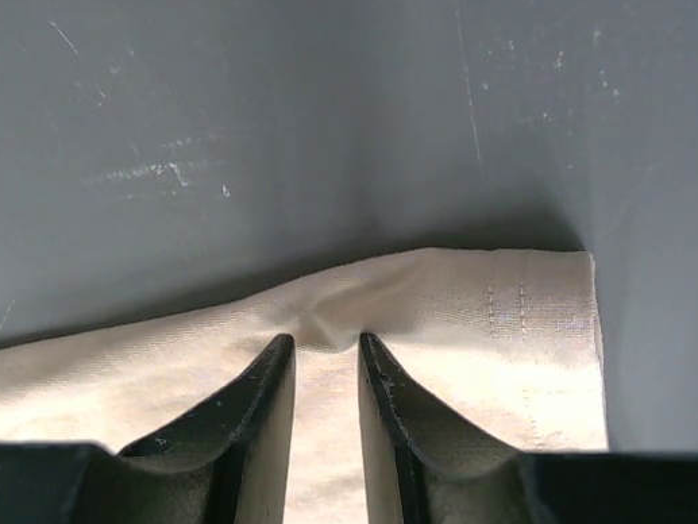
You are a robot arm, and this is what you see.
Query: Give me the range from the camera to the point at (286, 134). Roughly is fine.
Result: 12 cm
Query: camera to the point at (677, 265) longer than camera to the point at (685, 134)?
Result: yes
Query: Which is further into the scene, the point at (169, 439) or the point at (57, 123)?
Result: the point at (57, 123)
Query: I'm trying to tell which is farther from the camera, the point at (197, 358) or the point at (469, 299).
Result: the point at (197, 358)
